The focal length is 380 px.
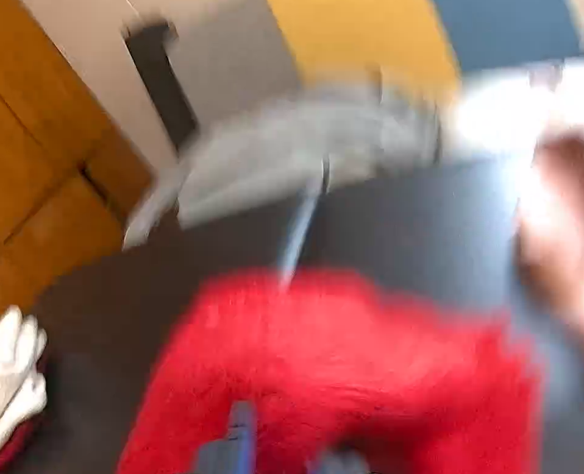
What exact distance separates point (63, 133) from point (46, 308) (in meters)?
0.855

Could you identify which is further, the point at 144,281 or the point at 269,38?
the point at 269,38

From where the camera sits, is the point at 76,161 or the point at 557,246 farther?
the point at 76,161

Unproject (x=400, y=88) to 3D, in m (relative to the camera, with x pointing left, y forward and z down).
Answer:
(-0.260, 0.843, -0.370)

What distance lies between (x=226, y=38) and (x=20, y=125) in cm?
79.5

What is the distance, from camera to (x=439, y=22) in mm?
736

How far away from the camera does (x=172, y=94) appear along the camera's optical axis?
1.115m

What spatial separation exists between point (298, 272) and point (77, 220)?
1140 mm

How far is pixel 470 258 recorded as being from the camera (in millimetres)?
290

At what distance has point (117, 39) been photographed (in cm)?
118.0

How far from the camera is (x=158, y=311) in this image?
1.452ft

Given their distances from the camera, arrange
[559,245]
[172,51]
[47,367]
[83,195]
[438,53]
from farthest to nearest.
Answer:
[83,195] → [172,51] → [438,53] → [47,367] → [559,245]

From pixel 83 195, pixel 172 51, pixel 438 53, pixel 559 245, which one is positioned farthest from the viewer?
pixel 83 195

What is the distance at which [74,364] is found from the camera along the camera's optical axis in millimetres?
448

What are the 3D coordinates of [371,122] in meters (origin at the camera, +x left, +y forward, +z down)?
(-0.169, 0.774, -0.251)

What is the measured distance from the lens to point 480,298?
0.257 meters

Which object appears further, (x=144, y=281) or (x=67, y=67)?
(x=67, y=67)

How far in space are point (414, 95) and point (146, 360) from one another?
0.830 meters

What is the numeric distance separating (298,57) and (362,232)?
702 millimetres

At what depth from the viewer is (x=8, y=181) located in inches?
38.84

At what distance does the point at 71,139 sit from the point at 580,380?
156.9cm

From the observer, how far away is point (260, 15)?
87.2 cm

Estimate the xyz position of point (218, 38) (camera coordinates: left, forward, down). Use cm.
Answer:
(19.3, 94.1, -56.8)
